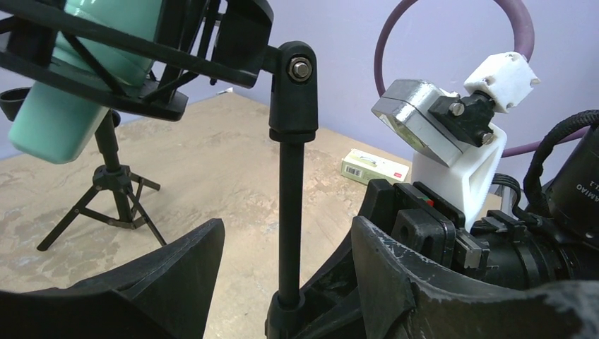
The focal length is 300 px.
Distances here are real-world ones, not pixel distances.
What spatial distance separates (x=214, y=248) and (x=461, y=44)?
578 mm

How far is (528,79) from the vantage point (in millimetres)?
120

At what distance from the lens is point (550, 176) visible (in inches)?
21.94

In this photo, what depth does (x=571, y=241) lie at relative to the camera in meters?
0.157

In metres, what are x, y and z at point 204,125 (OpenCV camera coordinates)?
(-0.216, -0.102, 0.659)

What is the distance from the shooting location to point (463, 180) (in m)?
0.140

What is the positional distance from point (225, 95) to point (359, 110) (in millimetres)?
369

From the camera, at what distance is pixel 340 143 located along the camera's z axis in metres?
0.675

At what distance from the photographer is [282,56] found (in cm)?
11.6

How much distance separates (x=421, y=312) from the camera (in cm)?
6.8

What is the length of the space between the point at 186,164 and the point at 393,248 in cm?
49.1

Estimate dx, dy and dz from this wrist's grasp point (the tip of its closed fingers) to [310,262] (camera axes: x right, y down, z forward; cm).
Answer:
(1.6, 9.0, 23.9)

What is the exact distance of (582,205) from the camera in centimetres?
14.5

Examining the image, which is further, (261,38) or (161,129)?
(161,129)

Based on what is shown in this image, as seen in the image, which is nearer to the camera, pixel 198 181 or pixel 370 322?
pixel 370 322

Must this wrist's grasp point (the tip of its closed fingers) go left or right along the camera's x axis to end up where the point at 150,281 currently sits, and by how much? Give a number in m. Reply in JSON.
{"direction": "left", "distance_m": 0.030}

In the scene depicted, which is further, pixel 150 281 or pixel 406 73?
pixel 406 73

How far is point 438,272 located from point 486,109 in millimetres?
78

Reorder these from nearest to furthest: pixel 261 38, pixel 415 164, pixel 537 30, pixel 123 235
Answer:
pixel 261 38, pixel 415 164, pixel 123 235, pixel 537 30

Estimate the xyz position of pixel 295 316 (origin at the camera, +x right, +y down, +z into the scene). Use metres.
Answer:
(-0.005, 0.079, 0.166)

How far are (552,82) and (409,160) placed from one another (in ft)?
0.913

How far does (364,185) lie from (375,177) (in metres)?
0.028

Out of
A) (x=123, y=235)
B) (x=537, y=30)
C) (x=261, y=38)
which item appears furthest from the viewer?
(x=537, y=30)

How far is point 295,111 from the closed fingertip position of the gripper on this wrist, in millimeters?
56

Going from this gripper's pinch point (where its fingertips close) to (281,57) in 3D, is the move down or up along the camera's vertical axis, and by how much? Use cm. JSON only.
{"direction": "up", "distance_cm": 6.9}

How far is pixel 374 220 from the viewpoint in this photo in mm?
178

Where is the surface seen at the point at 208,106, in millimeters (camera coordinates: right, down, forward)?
(-234, -160, 743)
